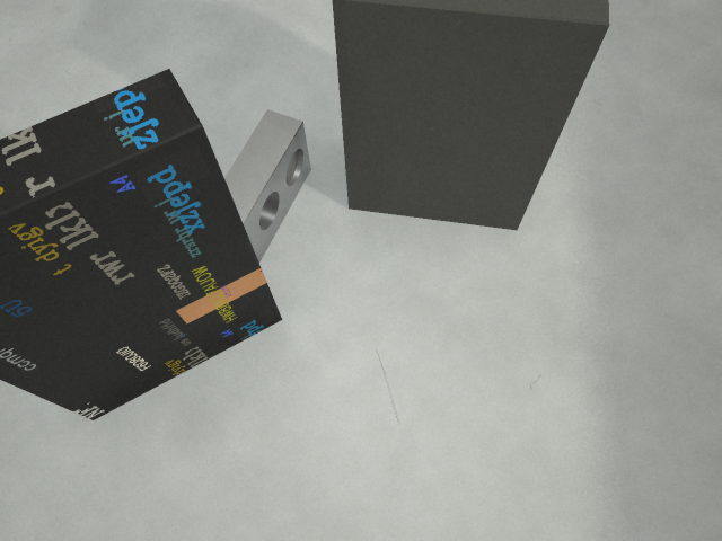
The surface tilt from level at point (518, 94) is 90°.
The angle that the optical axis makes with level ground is 65°.
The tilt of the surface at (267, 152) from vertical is 90°.
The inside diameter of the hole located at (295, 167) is 2.5 cm.
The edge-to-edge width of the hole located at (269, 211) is 2.5 cm.
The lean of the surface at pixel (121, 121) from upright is 90°.
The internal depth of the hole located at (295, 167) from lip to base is 0.4 cm.
